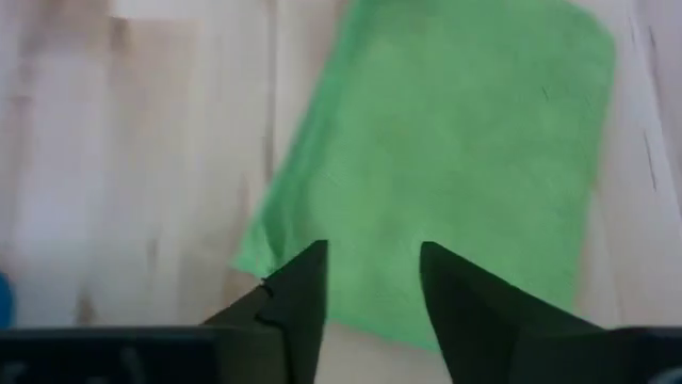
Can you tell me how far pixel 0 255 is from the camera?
0.508ft

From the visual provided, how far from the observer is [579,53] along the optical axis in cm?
20.3

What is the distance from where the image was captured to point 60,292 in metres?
0.154

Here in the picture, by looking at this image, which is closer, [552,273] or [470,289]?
[470,289]

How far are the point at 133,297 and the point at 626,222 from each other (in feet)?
0.821

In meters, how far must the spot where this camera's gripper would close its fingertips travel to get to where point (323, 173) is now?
0.075

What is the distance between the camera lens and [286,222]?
0.553 ft

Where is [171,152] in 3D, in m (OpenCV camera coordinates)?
(-0.086, -0.022, 0.171)

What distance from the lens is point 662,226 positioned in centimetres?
18.4

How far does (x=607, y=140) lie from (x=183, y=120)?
23.1 cm

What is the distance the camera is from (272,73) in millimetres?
184

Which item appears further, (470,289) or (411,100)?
(411,100)

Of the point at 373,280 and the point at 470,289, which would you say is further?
the point at 373,280

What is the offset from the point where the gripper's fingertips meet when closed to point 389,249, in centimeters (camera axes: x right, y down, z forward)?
(1.2, 0.7, 6.0)

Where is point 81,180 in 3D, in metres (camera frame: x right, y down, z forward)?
(-0.126, -0.007, 0.164)

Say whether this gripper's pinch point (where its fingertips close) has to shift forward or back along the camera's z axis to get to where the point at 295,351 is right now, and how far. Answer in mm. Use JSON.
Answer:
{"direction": "back", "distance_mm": 45}

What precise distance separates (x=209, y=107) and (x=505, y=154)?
15.8cm

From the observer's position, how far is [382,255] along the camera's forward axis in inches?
6.65

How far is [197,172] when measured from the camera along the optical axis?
0.558 ft

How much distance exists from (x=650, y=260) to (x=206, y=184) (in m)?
0.232

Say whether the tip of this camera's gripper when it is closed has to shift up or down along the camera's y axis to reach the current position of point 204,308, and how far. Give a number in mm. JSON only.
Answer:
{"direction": "down", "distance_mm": 33}

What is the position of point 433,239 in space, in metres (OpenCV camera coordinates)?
(0.045, 0.022, 0.172)

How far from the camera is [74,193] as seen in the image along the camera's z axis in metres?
0.163

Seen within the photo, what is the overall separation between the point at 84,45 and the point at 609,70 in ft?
0.962

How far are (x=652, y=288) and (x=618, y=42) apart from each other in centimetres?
14.4

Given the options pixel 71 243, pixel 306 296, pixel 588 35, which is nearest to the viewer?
pixel 306 296

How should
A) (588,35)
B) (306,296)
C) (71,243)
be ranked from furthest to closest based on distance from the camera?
(588,35)
(71,243)
(306,296)
